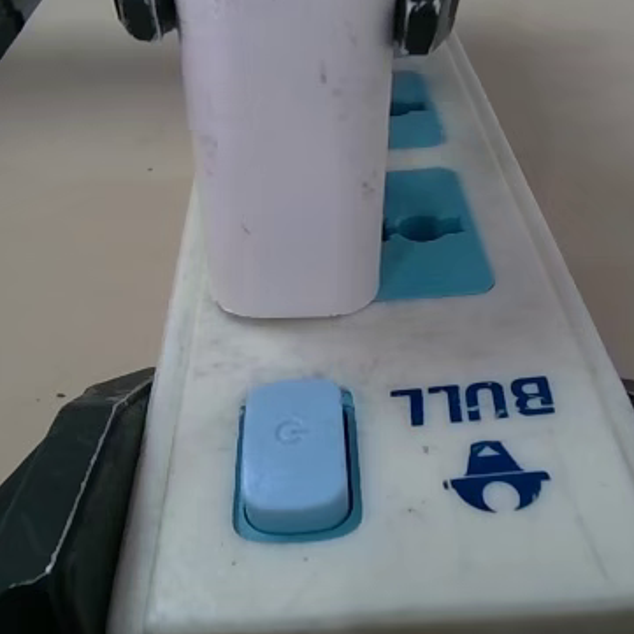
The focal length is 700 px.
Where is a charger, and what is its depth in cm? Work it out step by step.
Pixel: (276, 115)
Edge pixels: (188, 111), (389, 111)
Apparent size = 389 − 188 = 201 px
True size ≈ 2.3 cm
Distance = focal length × true size ÷ apparent size = 700 × 2.3 ÷ 201 = 8.0 cm
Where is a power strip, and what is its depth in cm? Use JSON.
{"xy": [508, 483], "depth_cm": 7.1}
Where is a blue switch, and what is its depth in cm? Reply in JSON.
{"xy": [294, 453], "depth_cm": 7.3}
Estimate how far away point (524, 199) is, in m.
0.112
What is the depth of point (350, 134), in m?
0.080
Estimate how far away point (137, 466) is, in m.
0.079
